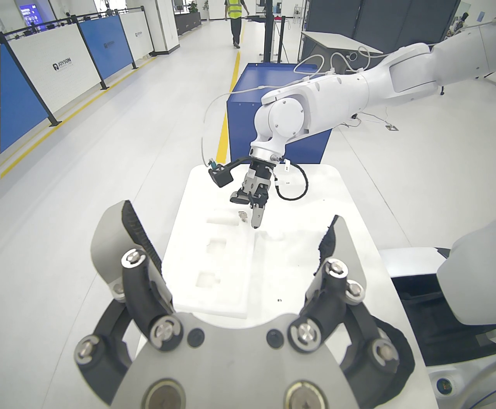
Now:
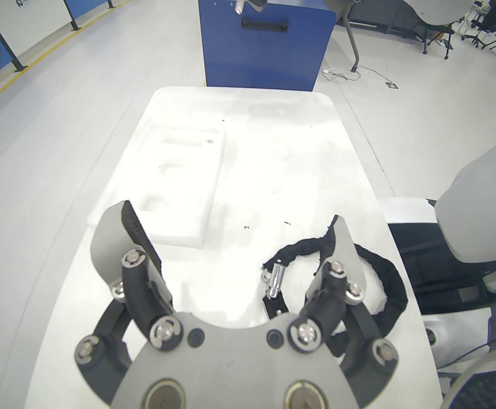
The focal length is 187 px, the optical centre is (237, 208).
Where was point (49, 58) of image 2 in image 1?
[82, 115]
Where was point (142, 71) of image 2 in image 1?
[166, 128]
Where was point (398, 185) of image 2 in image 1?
[409, 227]
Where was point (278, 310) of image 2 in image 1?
hidden
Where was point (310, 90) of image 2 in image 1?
[319, 162]
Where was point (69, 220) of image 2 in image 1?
hidden
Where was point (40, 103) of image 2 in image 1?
[75, 157]
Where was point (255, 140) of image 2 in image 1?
[278, 215]
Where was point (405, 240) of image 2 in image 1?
[418, 290]
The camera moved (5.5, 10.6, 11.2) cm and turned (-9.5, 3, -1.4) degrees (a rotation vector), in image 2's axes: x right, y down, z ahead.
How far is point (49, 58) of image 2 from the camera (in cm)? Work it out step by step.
Match in image 1: (82, 115)
Lens distortion: too large to triangulate
Estimated depth ≈ 217.2 cm
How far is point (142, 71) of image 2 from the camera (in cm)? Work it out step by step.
Match in image 1: (166, 128)
Lens distortion: too large to triangulate
Estimated depth ≈ 189.6 cm
